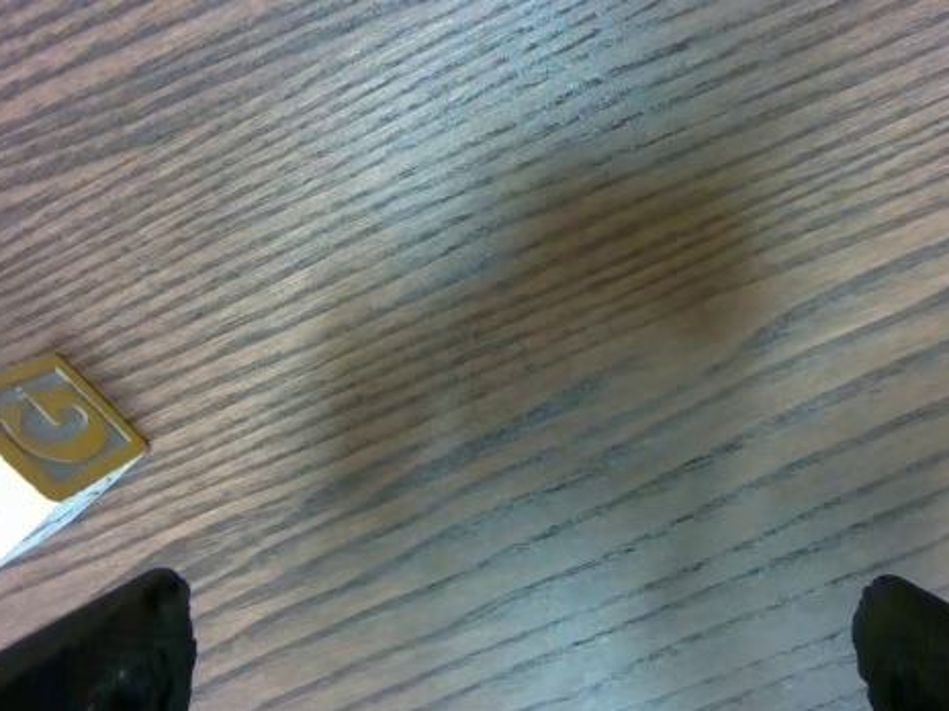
Estimate how much forward motion is left before the fingertips draw even with the whitish letter cube seen at (17, 446). (in cm) 3.4 cm.
Hey, is the hand aimed at the whitish letter cube seen at (17, 446) to within about 5 cm? Answer yes or no. No.
